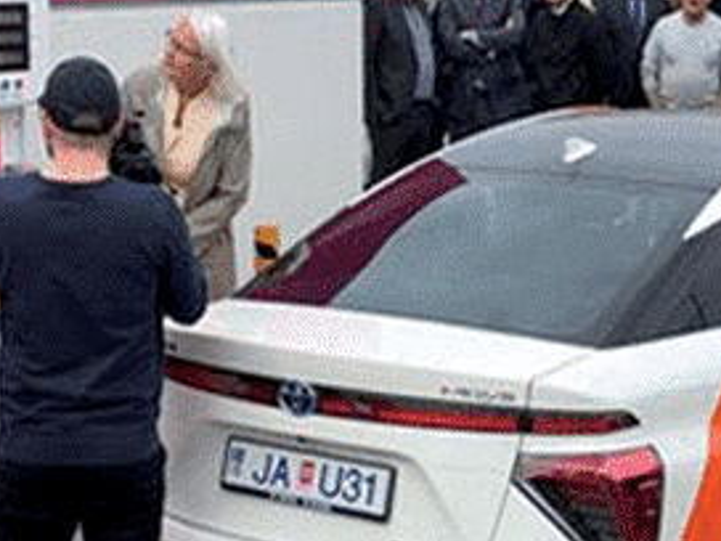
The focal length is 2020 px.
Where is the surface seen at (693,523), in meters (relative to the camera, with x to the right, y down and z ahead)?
(0.75, 0.57, 4.61)

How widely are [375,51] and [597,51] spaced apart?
159 cm

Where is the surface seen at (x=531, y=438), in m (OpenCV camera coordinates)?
(0.37, 0.37, 4.47)

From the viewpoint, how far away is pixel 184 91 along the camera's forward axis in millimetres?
7115

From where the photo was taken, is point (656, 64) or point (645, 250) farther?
point (656, 64)

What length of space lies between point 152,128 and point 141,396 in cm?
283

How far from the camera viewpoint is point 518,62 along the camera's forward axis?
11.6 meters

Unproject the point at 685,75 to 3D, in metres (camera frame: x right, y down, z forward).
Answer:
(1.78, -1.07, 11.22)

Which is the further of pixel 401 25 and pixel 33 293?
pixel 401 25

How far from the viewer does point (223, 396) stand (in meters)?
4.89

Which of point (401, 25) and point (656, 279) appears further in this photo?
point (401, 25)

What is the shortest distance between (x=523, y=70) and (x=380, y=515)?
743 centimetres

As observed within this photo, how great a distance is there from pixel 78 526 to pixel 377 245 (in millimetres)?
1275

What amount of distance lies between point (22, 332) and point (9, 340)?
2.8 inches

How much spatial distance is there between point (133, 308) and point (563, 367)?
0.97 metres

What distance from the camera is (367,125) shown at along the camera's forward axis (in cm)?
1158

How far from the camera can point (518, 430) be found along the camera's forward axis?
14.7ft

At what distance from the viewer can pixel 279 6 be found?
920cm

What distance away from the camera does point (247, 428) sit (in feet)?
15.9

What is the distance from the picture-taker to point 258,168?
905cm

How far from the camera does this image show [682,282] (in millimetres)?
5035
